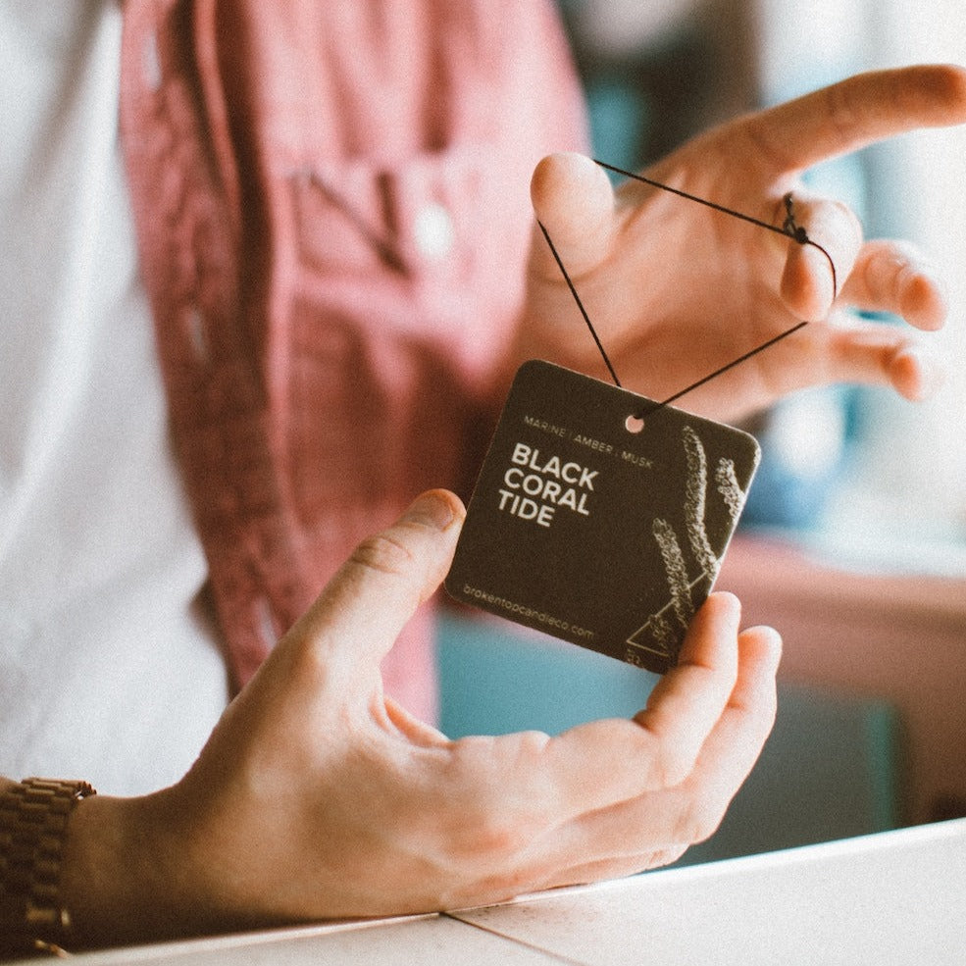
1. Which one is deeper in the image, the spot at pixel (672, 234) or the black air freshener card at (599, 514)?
spot at pixel (672, 234)
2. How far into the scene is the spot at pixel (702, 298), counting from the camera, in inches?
18.3
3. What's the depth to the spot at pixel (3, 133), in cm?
47.7
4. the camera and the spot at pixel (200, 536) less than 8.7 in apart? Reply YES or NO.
NO.
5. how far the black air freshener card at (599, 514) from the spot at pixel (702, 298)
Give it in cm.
11.8
